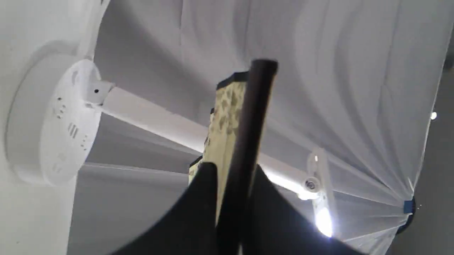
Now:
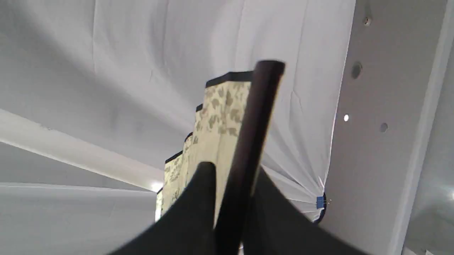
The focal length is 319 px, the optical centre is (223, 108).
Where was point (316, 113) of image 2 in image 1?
[409, 109]
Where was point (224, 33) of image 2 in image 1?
[309, 23]
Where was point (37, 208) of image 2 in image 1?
[129, 189]
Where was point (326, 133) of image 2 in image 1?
[419, 131]
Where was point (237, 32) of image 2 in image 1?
[322, 21]
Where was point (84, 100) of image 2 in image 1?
[172, 90]
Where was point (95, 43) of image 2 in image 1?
[183, 36]
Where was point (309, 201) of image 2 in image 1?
[396, 204]
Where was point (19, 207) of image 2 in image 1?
[114, 186]
